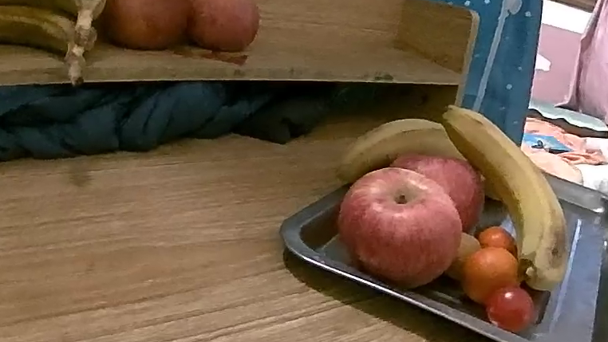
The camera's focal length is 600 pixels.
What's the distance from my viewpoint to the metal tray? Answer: 294 mm
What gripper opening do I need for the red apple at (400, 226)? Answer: 65 mm
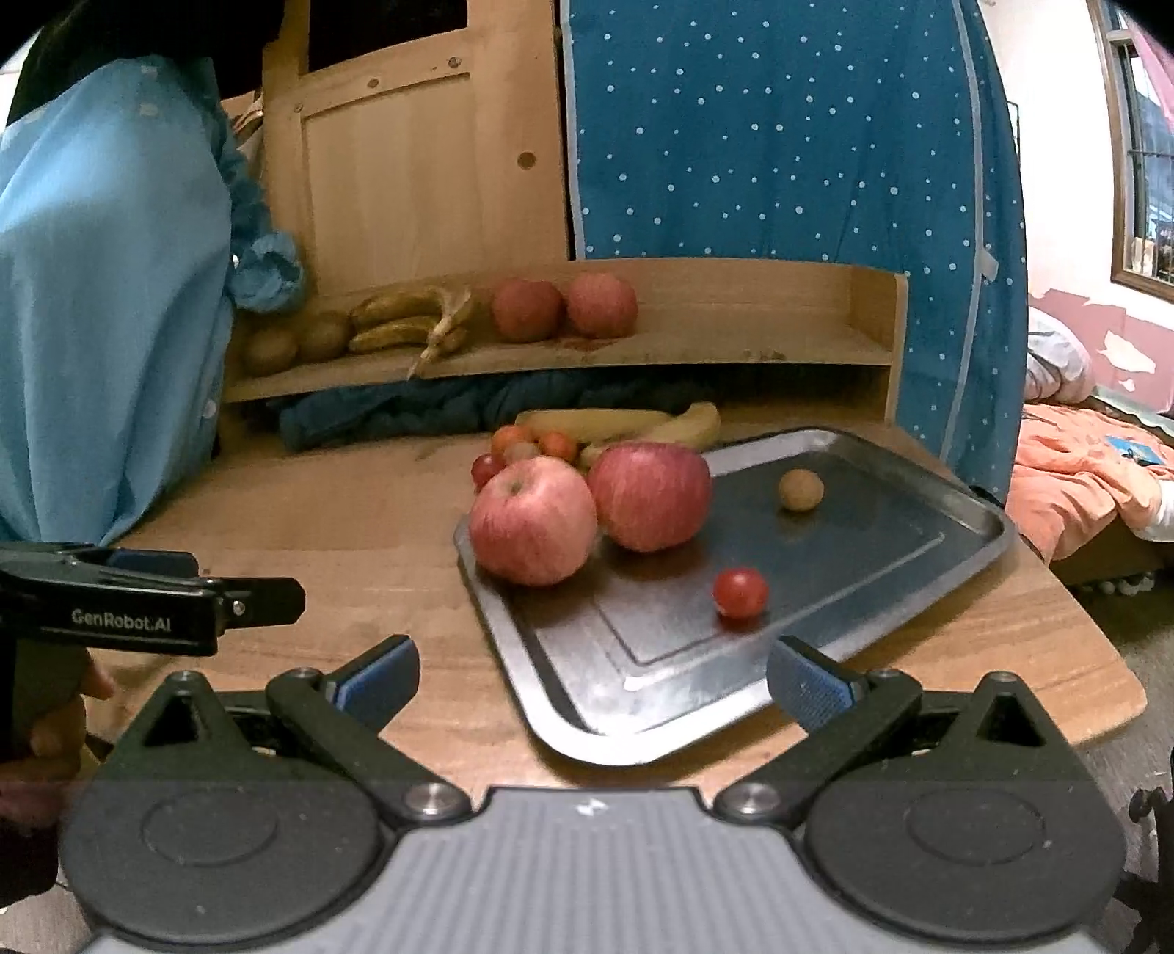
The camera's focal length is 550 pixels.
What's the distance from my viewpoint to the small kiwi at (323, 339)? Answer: 493 mm
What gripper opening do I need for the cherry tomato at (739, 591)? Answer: 26 mm
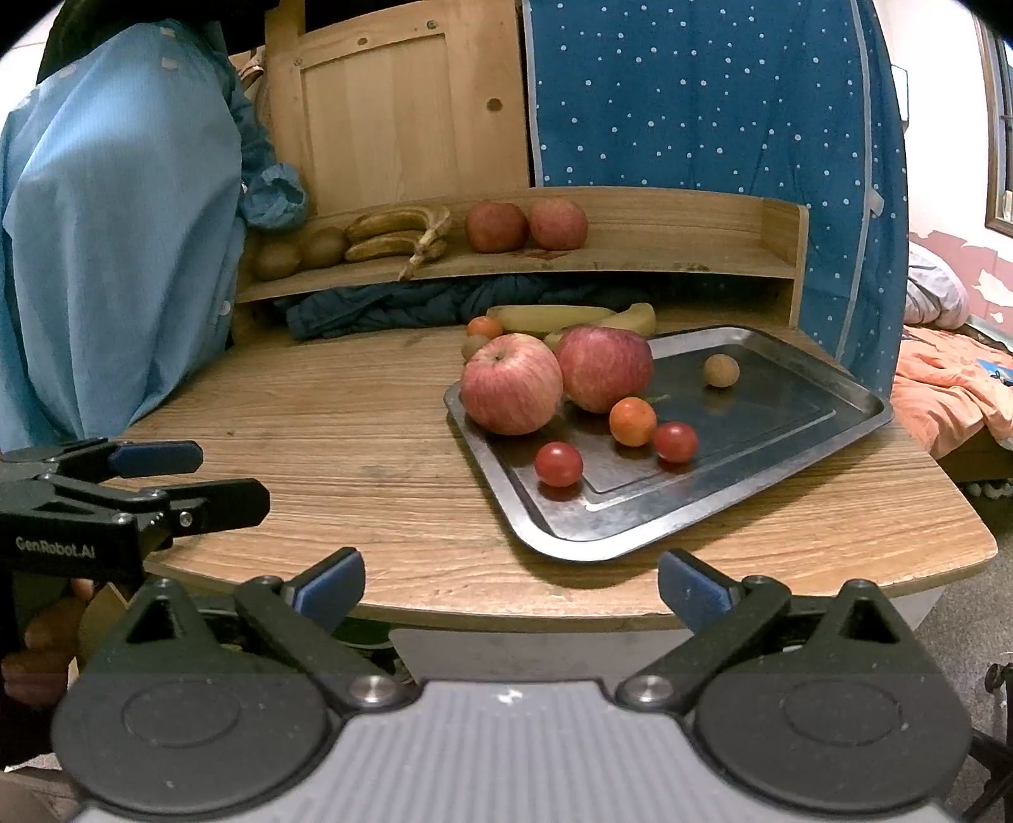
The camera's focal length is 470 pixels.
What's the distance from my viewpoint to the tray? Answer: 299 mm
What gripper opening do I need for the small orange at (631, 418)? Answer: 29 mm
